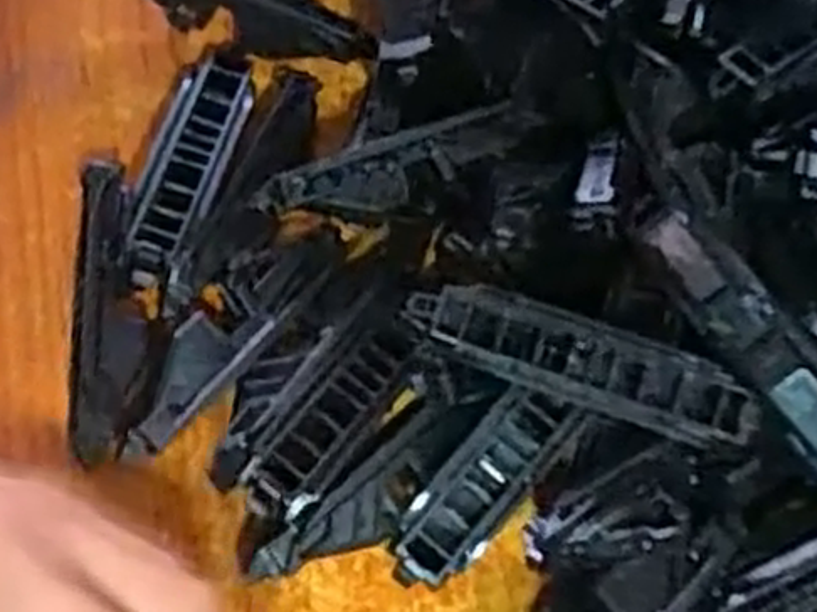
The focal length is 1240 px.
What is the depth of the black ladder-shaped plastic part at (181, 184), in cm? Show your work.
Edges: (228, 59), (135, 284)
Physical span ≈ 6.6 cm
Span in the image = √((228 - 135)² + (284 - 59)²) = 243 px
Distance from the camera = focal length · physical span / span in the image = 1240 · 6.6 / 243 = 33.7 cm
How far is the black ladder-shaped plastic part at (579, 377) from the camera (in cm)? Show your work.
Edges: (405, 302), (757, 425)
Physical span ≈ 8.7 cm
Span in the image = √((757 - 405)² + (425 - 302)²) = 373 px
Distance from the camera = focal length · physical span / span in the image = 1240 · 8.7 / 373 = 28.9 cm
